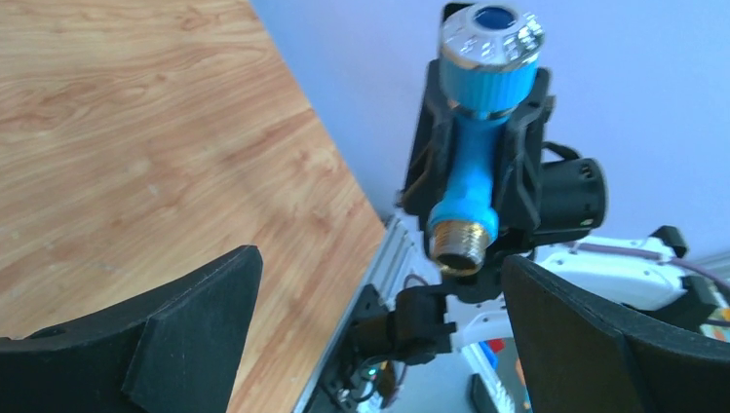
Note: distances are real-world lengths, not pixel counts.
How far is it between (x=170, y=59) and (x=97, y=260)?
0.830 feet

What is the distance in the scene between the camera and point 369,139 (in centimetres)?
78.2

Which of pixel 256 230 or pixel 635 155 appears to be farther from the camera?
pixel 635 155

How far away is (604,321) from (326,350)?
1.599 ft

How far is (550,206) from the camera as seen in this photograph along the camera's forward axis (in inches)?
11.88

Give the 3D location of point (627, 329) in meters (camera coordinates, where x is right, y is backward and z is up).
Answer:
(0.050, -0.078, -0.023)

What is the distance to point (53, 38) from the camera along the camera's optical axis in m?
0.379

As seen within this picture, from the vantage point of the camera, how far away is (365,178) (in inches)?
32.37

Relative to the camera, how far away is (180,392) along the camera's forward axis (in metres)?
0.094

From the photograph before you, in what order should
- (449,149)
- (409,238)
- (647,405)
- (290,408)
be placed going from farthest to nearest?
1. (409,238)
2. (290,408)
3. (449,149)
4. (647,405)

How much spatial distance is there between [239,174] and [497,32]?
415 millimetres

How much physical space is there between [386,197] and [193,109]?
42.6cm

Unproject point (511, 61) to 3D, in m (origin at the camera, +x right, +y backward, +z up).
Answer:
(0.051, -0.145, 0.051)

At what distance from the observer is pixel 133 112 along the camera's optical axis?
1.380 ft

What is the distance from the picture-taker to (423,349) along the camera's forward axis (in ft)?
1.615

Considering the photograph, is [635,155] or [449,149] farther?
[635,155]

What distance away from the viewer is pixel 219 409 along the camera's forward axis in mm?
116
